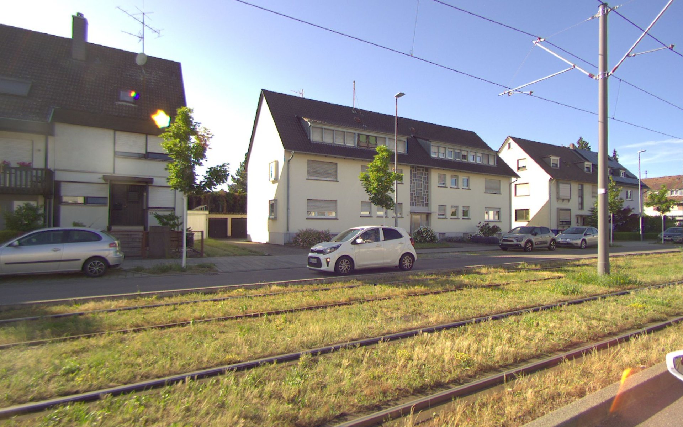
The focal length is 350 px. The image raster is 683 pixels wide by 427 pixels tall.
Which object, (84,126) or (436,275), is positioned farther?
(84,126)

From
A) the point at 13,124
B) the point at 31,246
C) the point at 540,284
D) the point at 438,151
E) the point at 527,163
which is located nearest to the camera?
the point at 540,284

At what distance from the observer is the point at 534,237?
68.6 ft

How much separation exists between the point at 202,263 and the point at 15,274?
4901 mm

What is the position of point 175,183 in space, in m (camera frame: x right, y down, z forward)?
(-5.50, -1.01, 11.40)

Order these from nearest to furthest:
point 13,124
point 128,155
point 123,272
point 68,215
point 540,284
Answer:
point 540,284 < point 123,272 < point 13,124 < point 68,215 < point 128,155

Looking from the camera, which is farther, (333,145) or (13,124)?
(333,145)

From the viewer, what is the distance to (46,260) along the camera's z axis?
31.9 ft

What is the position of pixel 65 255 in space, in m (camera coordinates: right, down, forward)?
(-7.92, 1.07, 9.94)

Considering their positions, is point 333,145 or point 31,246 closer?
point 31,246

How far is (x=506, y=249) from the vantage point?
66.9 feet

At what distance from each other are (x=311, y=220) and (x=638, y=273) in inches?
706

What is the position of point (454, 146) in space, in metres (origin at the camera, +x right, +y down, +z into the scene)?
(10.05, -6.09, 31.90)

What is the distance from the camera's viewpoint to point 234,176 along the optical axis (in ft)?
231

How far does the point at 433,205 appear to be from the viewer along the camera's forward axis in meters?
30.2

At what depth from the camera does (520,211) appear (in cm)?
4194

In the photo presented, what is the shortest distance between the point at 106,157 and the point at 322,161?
12745mm

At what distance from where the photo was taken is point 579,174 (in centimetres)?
4131

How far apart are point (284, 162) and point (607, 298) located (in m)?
19.7

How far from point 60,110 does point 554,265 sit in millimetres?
22803

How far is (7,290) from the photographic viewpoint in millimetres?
8197

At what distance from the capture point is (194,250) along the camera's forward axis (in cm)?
1673

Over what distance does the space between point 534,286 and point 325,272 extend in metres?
5.79
